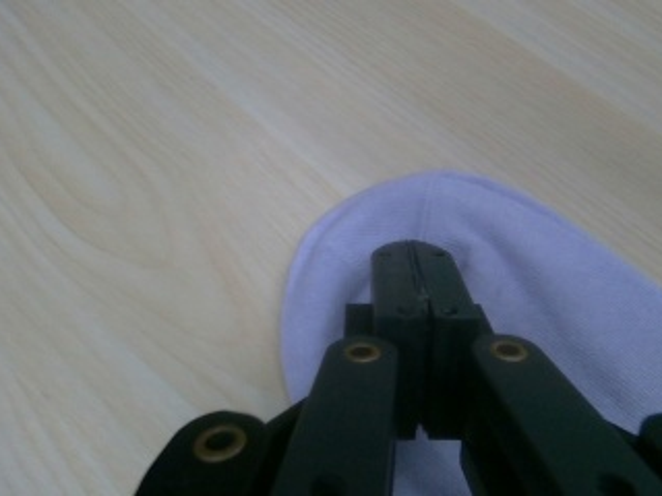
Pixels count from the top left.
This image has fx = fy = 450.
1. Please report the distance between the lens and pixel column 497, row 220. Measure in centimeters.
Roughly 10.7 centimeters
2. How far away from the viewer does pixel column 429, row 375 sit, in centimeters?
Roughly 7.2 centimeters
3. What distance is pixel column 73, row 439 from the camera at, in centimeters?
Roughly 11.3 centimeters
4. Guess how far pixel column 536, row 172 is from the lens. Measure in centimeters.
Roughly 12.5 centimeters
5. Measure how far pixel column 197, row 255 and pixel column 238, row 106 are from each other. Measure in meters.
Roughly 0.050 meters
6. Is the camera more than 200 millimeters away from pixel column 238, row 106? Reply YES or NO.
NO
